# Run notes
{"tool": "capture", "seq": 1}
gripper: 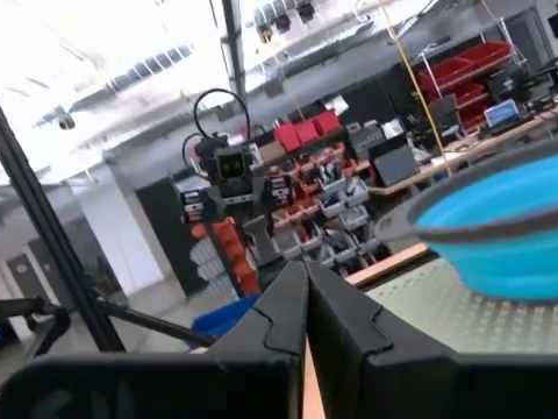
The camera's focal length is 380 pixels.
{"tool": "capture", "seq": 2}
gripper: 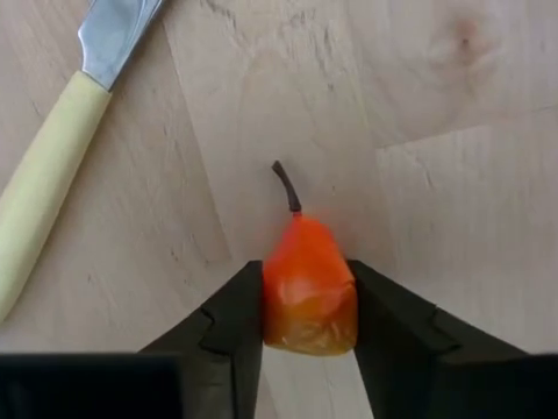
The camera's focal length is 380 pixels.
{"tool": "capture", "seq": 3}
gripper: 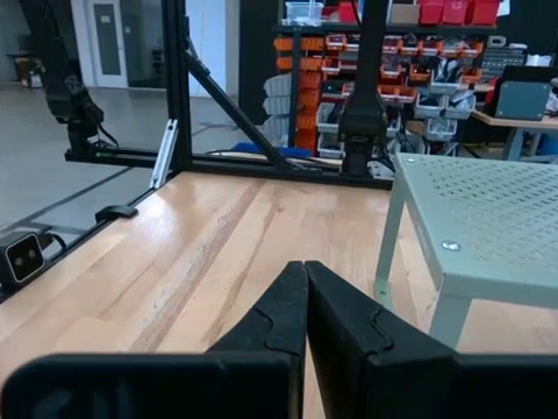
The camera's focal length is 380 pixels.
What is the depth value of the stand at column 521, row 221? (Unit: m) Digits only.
0.24
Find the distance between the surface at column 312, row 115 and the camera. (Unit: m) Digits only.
2.78
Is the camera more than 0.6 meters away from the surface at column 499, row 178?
no
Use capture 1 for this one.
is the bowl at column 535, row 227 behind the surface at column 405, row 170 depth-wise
no
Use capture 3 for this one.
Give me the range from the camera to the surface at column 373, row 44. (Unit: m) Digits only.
0.63
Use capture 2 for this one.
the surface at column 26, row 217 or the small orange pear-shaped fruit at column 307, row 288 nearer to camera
small orange pear-shaped fruit at column 307, row 288
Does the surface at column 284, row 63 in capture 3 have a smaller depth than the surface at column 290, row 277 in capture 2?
no
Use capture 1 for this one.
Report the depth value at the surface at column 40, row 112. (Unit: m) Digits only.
3.77
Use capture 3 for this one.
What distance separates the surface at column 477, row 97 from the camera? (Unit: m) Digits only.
2.24
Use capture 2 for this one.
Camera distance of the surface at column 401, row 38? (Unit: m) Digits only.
0.09
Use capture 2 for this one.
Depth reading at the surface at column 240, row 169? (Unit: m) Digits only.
0.11
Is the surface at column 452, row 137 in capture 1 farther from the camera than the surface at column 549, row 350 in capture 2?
yes
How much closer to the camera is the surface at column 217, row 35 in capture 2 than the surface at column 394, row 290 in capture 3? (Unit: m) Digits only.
0.33
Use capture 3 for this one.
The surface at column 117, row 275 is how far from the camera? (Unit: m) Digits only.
0.43
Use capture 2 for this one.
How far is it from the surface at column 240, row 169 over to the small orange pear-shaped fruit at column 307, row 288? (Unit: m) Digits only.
0.04
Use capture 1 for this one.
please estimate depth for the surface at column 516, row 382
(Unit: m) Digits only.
0.04
